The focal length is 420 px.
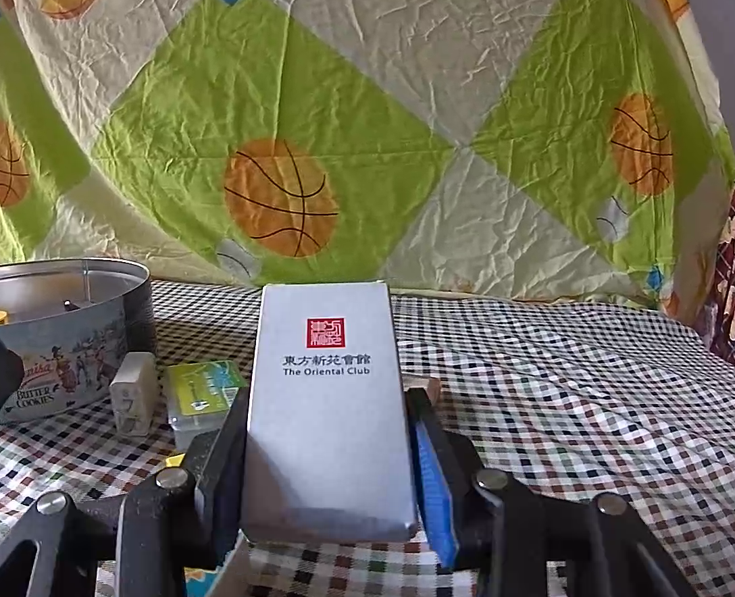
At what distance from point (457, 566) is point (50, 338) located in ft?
0.839

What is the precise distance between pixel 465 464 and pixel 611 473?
18.1 cm

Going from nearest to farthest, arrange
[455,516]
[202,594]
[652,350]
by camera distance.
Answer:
1. [455,516]
2. [202,594]
3. [652,350]

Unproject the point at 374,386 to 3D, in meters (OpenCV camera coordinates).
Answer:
(0.002, 0.023, 0.107)

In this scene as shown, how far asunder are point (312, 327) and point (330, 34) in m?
0.502

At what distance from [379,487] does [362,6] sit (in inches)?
22.60

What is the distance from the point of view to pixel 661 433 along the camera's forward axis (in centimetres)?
23.6

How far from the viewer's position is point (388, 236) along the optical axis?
1.797 feet

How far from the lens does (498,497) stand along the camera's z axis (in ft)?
0.234

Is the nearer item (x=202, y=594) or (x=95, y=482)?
(x=202, y=594)

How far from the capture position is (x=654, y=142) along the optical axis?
19.60 inches

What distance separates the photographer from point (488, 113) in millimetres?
503

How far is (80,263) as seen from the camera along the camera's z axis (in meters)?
0.399

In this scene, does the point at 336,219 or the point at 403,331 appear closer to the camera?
the point at 403,331

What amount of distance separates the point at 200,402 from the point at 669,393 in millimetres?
384

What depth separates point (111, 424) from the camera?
216mm

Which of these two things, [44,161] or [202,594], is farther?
[44,161]

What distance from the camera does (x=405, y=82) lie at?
1.609 feet

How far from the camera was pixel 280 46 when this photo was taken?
47.0 cm

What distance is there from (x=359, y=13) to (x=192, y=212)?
0.363m

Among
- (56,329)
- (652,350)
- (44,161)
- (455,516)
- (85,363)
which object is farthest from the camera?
(44,161)

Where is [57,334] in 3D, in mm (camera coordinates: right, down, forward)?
(-193, 24, 207)

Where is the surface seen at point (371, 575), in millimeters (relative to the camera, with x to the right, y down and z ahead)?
(4, 111, 140)
